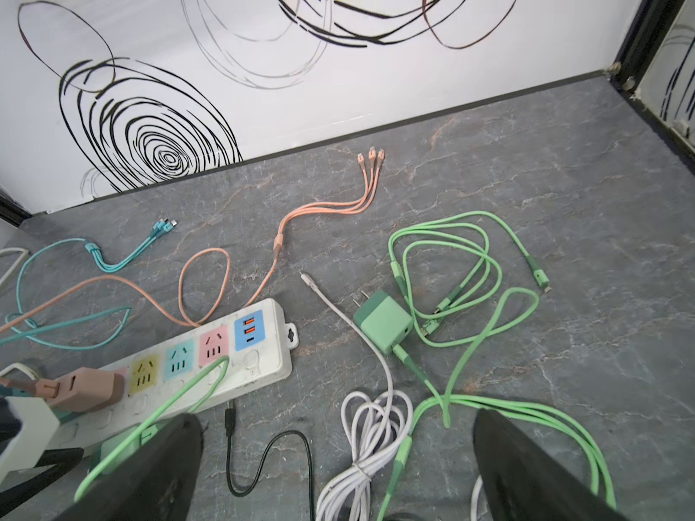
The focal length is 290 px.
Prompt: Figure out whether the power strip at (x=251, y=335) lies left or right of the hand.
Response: Left

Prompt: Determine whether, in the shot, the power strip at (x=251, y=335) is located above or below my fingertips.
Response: Above

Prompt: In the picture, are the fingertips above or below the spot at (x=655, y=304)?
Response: Below

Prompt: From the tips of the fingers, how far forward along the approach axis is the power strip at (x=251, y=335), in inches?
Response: 7.0 in

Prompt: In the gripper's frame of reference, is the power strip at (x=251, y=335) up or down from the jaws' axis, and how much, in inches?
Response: 4.5 in down

